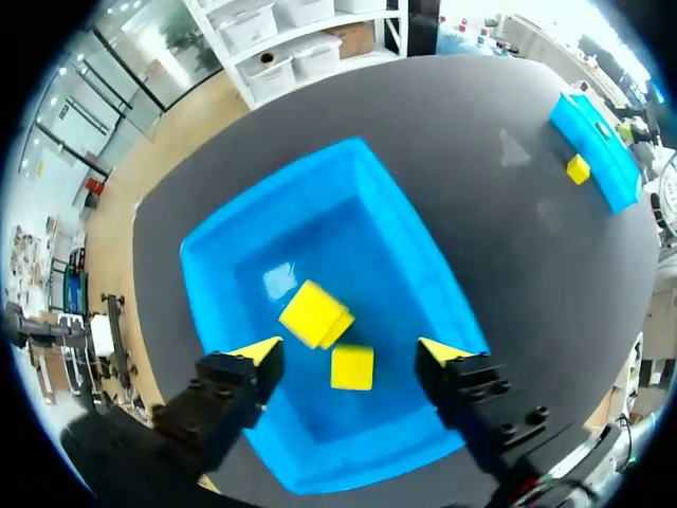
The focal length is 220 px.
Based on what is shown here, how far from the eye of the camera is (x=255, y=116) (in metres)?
0.266

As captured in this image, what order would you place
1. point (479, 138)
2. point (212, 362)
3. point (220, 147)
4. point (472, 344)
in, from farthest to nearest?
1. point (220, 147)
2. point (479, 138)
3. point (472, 344)
4. point (212, 362)

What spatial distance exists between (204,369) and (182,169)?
351mm

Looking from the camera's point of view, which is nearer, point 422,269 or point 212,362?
point 212,362

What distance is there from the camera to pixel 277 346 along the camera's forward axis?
3.83 inches

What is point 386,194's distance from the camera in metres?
0.145

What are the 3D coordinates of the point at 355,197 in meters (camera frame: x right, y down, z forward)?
(0.007, -0.058, 0.206)

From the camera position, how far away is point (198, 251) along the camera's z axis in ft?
0.527

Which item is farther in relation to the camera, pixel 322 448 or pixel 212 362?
pixel 322 448

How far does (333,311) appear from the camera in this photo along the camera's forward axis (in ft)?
0.507

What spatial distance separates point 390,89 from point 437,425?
41.2 centimetres

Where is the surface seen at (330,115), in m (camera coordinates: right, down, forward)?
(-0.024, -0.185, 0.246)

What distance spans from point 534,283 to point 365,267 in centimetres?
18.4

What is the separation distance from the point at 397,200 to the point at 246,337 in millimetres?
170

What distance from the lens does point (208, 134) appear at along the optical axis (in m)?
1.269

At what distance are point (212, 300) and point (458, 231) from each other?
231 millimetres

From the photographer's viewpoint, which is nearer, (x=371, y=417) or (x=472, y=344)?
(x=472, y=344)

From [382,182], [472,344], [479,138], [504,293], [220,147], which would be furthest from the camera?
[220,147]

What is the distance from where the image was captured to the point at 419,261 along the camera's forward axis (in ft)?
0.480

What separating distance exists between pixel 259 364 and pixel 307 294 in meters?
0.082

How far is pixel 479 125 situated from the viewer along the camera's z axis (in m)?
0.222

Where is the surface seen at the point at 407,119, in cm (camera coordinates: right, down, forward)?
(7.4, -17.5, 23.3)

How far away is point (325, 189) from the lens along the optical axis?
0.599 feet
